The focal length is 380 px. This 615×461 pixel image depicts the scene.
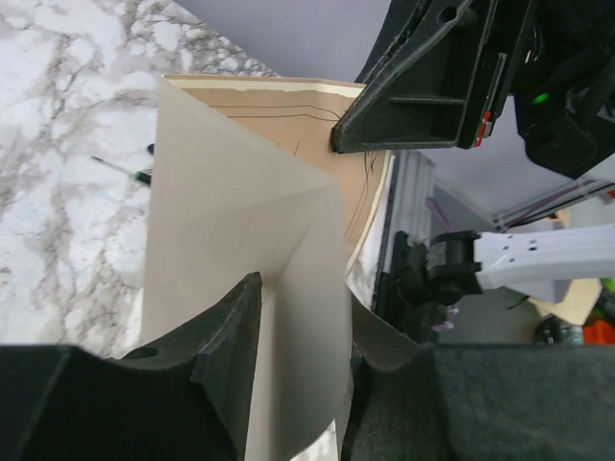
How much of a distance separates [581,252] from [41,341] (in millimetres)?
561

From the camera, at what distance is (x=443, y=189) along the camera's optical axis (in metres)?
0.78

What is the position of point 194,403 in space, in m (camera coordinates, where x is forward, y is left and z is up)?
(0.066, 0.020, -0.030)

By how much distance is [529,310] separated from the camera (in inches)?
31.17

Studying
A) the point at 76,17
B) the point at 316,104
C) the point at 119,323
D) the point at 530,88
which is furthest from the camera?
the point at 76,17

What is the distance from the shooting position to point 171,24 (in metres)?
0.56

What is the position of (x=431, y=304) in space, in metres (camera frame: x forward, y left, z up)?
(0.625, -0.201, -0.116)

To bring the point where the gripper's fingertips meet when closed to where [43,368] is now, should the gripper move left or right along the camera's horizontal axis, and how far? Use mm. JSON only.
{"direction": "left", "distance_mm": 18}

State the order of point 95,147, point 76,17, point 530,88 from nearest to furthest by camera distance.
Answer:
point 530,88 < point 95,147 < point 76,17

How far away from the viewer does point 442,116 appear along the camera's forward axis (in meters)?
0.21

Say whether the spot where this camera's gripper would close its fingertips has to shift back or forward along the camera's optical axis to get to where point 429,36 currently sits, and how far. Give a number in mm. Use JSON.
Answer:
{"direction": "forward", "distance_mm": 26}

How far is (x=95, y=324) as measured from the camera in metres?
0.37

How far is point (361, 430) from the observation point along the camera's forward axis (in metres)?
0.07

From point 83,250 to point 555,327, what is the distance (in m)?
0.87

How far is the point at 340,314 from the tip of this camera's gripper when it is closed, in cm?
5.1

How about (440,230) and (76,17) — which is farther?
(440,230)

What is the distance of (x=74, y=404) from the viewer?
0.125 feet

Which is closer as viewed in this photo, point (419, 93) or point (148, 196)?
point (419, 93)

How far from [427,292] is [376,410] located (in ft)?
1.72

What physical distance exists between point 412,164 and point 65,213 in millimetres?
598

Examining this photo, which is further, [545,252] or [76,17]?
[76,17]

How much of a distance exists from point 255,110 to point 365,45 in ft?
1.71

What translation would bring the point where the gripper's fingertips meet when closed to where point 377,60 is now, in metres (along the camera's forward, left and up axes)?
(0.036, -0.039, 0.105)

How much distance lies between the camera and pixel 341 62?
632 mm

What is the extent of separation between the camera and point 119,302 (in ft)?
1.27

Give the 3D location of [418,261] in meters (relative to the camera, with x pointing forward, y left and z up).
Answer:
(0.634, -0.181, -0.045)

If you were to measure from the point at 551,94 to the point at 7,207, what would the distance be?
0.48 meters
